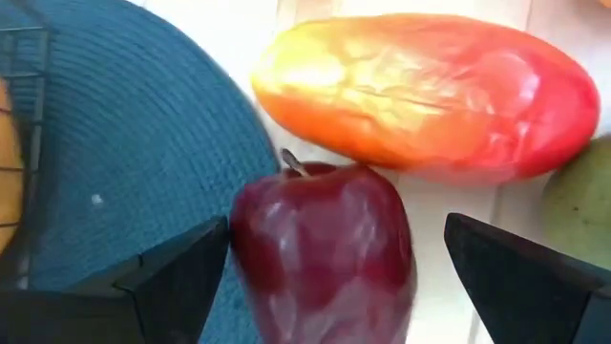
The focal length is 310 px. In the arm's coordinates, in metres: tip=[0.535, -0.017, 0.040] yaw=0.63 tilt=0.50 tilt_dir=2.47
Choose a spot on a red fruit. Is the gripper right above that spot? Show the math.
Red fruit: at (323, 252)
Spot straight below the gripper: (336, 229)
Error right in the picture ≈ -0.003 m
Error up in the picture ≈ -0.007 m
Picture right, in the arm's axes = (cos(yaw), sin(yaw)) = (cos(0.63), sin(0.63)) = (0.808, 0.589)
Picture up, in the arm's axes = (-sin(yaw), cos(yaw)) = (-0.589, 0.808)
Move = error right × picture right + error up × picture up = -0.003 × (0.808, 0.589) + (-0.007) × (-0.589, 0.808) = (0.002, -0.007) m
New position = tip + move = (0.535, -0.017) + (0.002, -0.007) = (0.537, -0.024) m
Length of the move = √(0.002² + (-0.007)²) = 0.007 m
Lined up (within 0.02 m)? 0.007 < 0.02, so yes
